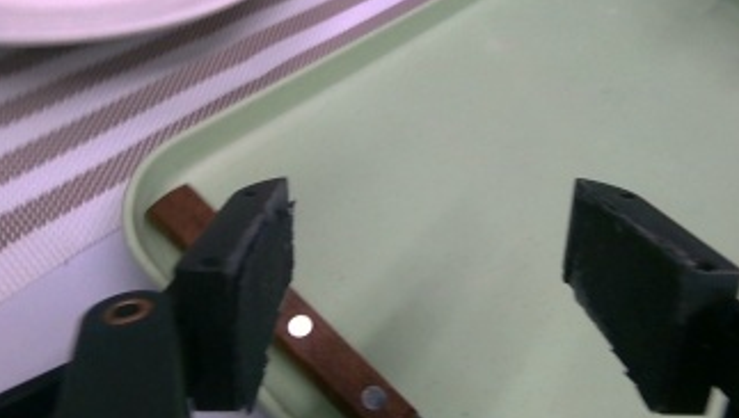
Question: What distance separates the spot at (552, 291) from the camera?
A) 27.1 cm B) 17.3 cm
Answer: B

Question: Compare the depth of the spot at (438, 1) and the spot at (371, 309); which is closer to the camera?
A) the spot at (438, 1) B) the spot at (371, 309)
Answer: B

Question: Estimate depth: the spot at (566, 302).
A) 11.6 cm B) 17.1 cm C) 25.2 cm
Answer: B

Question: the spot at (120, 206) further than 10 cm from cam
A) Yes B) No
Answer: A

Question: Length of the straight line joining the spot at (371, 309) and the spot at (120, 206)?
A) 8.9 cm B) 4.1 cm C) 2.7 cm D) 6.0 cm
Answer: A

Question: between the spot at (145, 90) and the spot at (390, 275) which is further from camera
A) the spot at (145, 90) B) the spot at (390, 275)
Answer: A

